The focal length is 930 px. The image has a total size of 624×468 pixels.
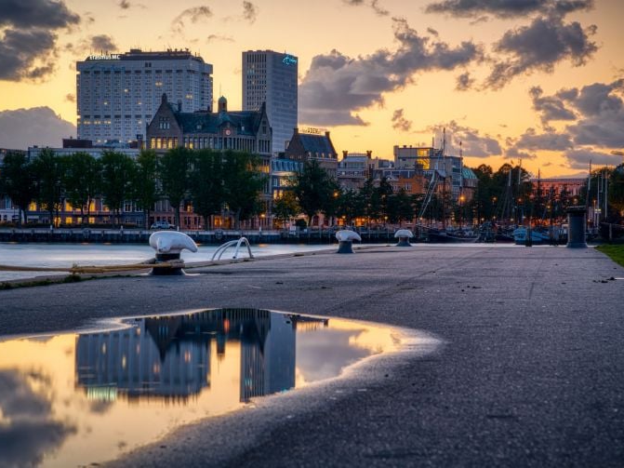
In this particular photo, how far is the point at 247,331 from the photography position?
1705 centimetres

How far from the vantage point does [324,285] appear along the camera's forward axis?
99.2ft

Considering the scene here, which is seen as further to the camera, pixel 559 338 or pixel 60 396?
pixel 559 338

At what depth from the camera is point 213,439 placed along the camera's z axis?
28.2 ft

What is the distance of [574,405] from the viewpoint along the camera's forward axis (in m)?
10.1

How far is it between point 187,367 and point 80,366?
1.53 metres

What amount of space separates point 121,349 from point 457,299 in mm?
11406

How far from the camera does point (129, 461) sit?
792 centimetres

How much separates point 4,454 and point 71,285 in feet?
73.3

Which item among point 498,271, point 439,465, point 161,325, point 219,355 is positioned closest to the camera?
point 439,465

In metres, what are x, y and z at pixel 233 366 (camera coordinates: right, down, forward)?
(-1.09, 1.85, 13.04)

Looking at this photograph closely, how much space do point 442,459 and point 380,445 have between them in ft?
2.16

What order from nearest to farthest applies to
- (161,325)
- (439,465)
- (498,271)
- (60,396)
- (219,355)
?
(439,465), (60,396), (219,355), (161,325), (498,271)

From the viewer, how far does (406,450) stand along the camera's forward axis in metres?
8.16

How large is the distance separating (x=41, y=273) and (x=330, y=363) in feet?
110

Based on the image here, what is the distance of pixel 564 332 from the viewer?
53.8 ft

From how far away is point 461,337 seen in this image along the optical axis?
1585 cm

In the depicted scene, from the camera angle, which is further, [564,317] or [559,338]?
[564,317]

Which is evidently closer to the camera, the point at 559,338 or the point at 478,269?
the point at 559,338

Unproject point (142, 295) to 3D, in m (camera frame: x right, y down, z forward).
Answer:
(-4.63, 1.68, 25.48)

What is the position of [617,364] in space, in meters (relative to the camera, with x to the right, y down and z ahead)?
(4.19, 1.78, 12.86)

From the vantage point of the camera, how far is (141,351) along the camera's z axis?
14.4 m

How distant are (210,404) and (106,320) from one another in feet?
30.4
